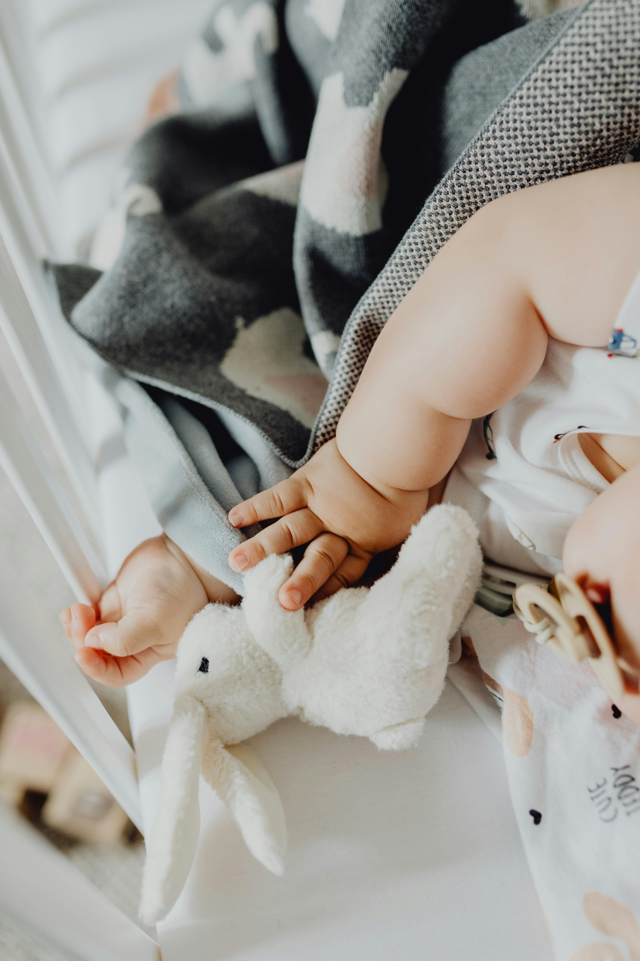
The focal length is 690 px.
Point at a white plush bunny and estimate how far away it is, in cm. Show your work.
Pixel: (307, 681)
Edge pixels: (140, 906), (474, 526)
Span in the image = sqrt((474 - 140)^2 + (906 - 526)^2) = 506 px
True span: about 23.0 cm
Distance from the camera = focal length * true span / span in the image = 690 * 23.0 / 506 = 31.4 cm
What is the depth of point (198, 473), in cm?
36.7
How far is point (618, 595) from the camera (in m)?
0.27
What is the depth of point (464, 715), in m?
0.34
